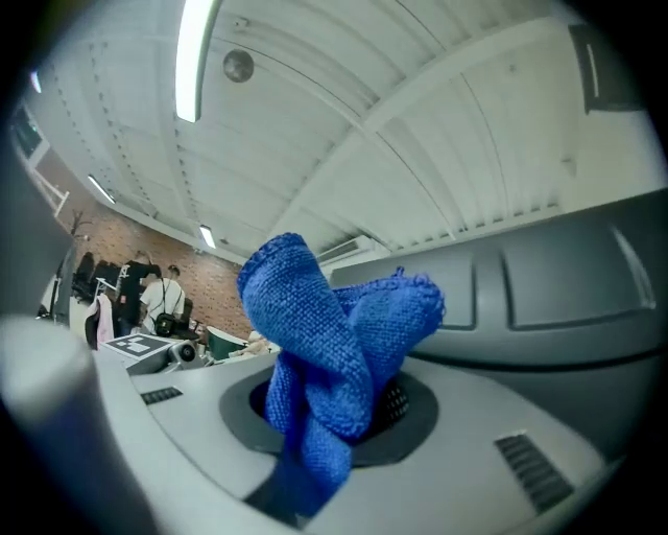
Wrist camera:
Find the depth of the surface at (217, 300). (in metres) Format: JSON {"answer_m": 3.152}
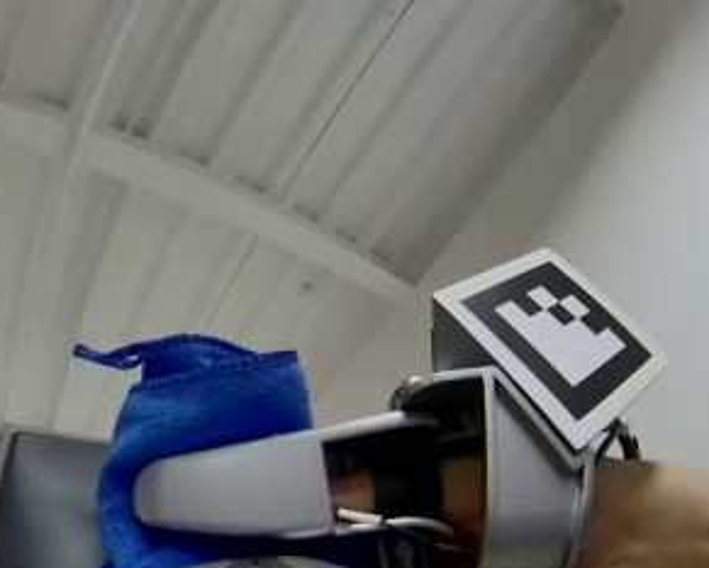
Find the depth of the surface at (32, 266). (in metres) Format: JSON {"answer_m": 1.002}
